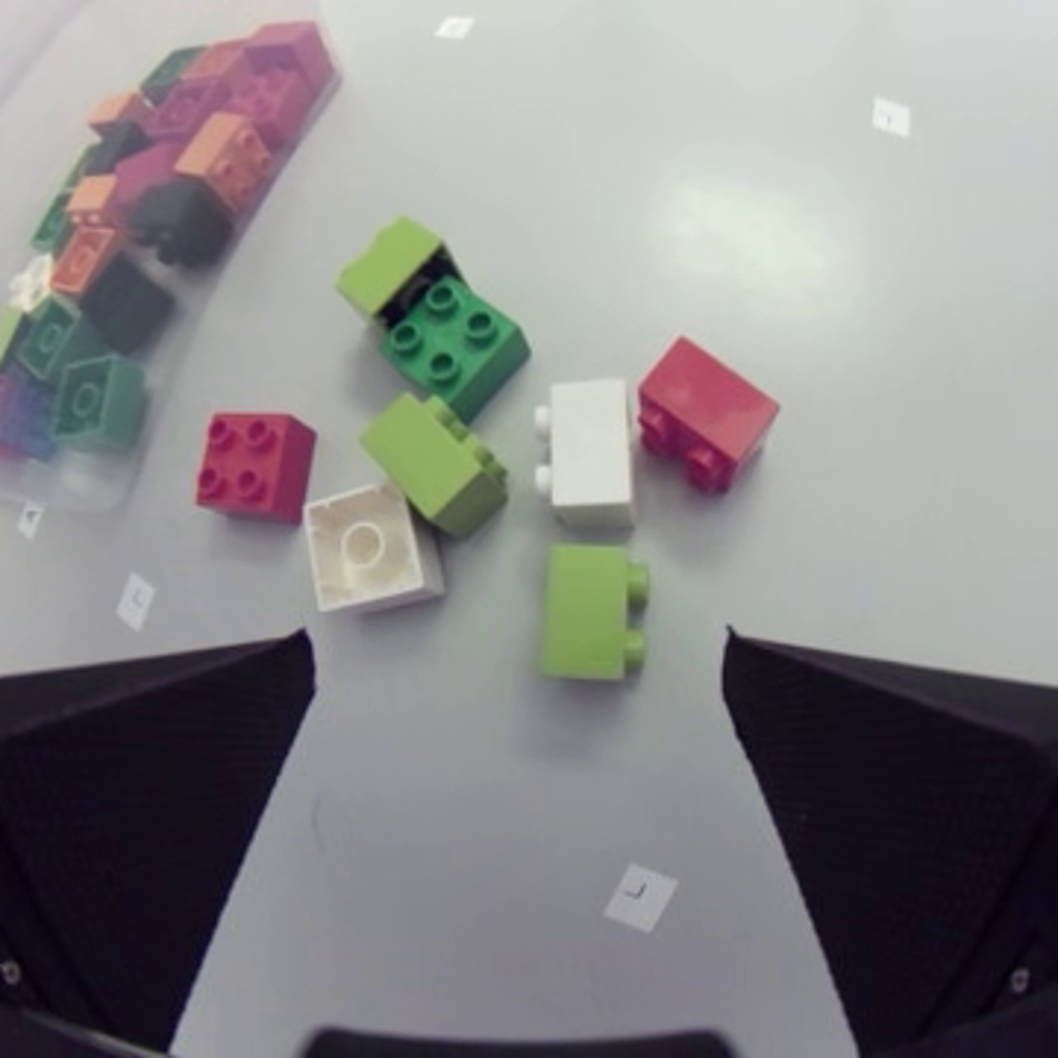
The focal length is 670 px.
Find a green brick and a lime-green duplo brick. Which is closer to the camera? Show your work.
Green brick: pixel (456, 348), depth ≈ 19.0 cm
Lime-green duplo brick: pixel (598, 583), depth ≈ 15.3 cm
Depths: 15.3 < 19.0
Answer: lime-green duplo brick
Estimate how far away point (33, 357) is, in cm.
16.6
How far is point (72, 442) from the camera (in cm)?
19.2
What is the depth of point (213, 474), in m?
0.197
